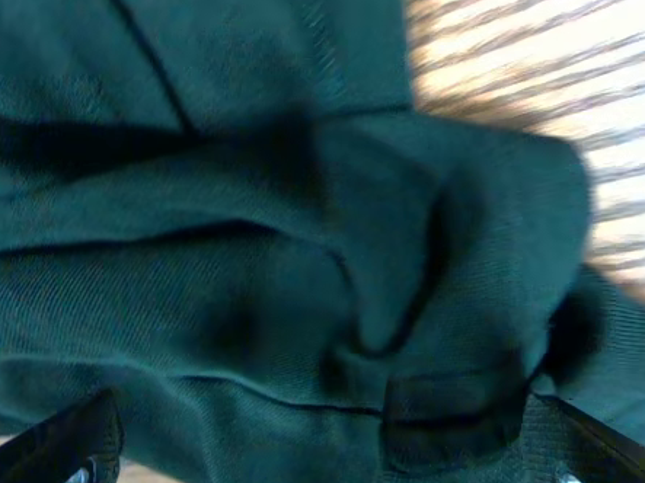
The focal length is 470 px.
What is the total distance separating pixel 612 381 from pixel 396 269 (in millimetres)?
57

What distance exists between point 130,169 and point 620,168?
10.4 cm

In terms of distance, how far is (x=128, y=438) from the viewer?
0.14 m

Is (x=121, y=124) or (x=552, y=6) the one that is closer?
(x=552, y=6)

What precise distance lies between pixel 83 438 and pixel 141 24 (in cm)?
7.9

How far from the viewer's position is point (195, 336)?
11.2 cm

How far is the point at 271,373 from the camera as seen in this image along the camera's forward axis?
0.383 feet

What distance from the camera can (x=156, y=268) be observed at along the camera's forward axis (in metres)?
0.11

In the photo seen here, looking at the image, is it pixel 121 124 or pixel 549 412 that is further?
pixel 121 124

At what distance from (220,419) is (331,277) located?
5.4 centimetres

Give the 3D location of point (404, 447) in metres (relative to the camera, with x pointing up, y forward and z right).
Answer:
(-0.048, 0.110, 0.019)

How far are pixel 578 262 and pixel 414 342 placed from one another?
0.04 metres

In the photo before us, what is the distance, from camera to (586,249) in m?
0.11

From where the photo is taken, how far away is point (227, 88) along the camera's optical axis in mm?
101

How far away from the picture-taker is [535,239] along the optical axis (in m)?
0.10

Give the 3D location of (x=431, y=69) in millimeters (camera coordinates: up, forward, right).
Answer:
(35, 96, 22)

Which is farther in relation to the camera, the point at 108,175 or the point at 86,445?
the point at 108,175

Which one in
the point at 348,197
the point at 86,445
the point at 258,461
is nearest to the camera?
the point at 86,445

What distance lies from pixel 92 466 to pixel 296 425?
0.06m

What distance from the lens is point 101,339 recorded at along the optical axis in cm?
11.0

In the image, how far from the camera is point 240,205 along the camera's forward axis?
101 millimetres

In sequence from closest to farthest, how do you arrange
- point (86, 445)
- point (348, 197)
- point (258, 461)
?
1. point (86, 445)
2. point (348, 197)
3. point (258, 461)

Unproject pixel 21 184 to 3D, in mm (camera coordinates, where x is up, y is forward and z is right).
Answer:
(13, 104, -66)
